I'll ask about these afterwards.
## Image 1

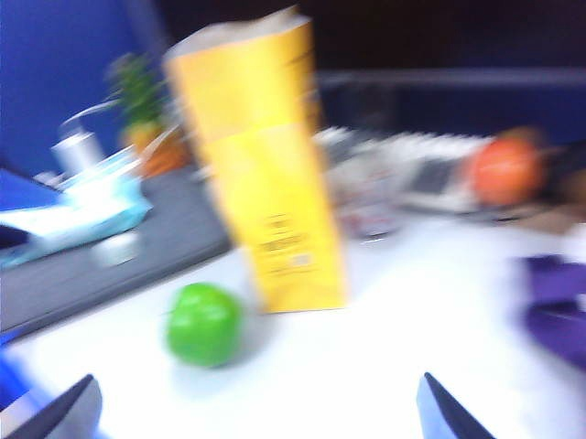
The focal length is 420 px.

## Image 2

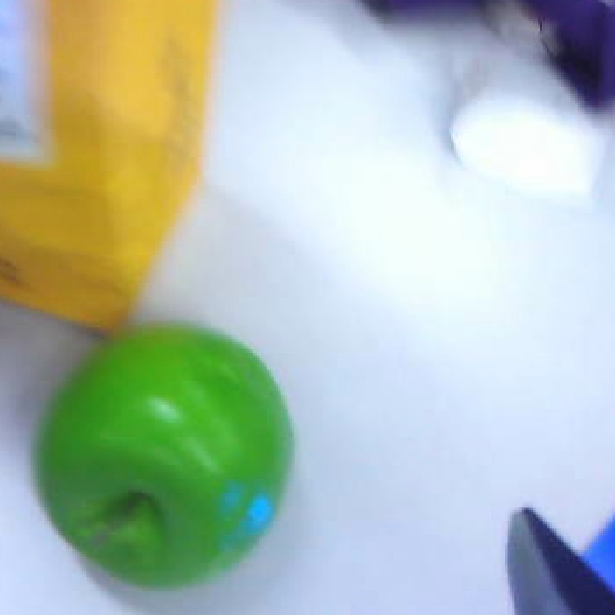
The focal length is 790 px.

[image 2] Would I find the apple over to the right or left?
Left.
